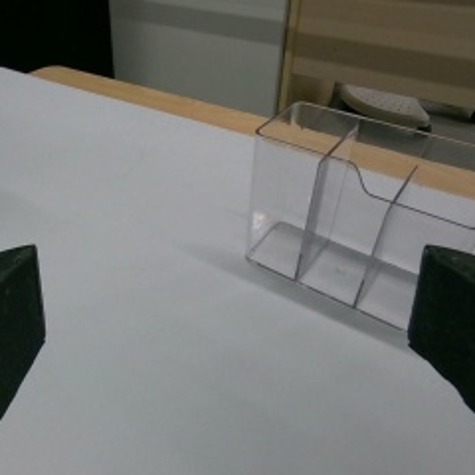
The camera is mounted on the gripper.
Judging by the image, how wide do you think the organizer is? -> 12.4 centimeters
